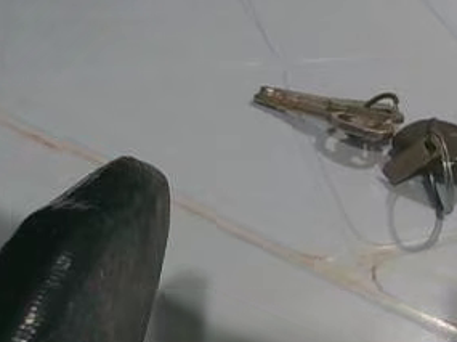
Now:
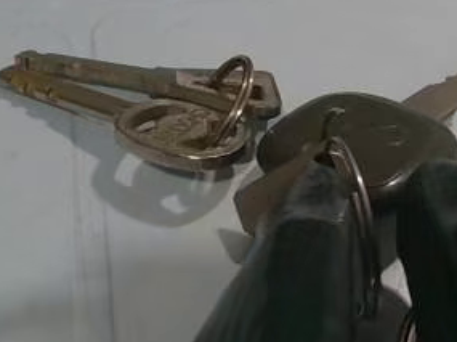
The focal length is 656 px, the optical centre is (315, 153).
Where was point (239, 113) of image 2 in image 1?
[381, 117]
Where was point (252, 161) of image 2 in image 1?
[389, 145]
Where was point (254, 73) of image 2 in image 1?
[383, 100]
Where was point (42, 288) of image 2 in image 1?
[303, 186]
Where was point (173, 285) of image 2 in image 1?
[361, 190]
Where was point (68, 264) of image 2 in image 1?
[311, 178]
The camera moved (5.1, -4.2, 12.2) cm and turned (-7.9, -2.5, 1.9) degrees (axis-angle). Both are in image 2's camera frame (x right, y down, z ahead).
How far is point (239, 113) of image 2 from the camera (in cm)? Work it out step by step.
In image 1: (381, 117)
Lens distortion: small
With the camera's turn undone = (381, 117) rotated by (7.9, 2.5, -1.9) degrees = (409, 22)
Disparity in x = 409 − 239 = 170 px
Pixels from centre = 409 − 315 = 94 px
Depth = (focal length × move right − pixels from centre × move ahead) / disparity = (656 × 5.1 − 94 × 12.2) / 170 = (3345.6 − 1146.8) / 170 = 2198.8 / 170 = 12.9 cm
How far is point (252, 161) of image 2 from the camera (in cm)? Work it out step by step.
In image 1: (389, 145)
Lens distortion: small
With the camera's turn undone = (389, 145) rotated by (7.9, 2.5, -1.9) degrees = (417, 50)
Disparity in x = 417 − 252 = 165 px
Pixels from centre = 417 − 315 = 102 px
Depth = (focal length × move right − pixels from centre × move ahead) / disparity = (656 × 5.1 − 102 × 12.2) / 165 = (3345.6 − 1244.4) / 165 = 2101.2 / 165 = 12.7 cm
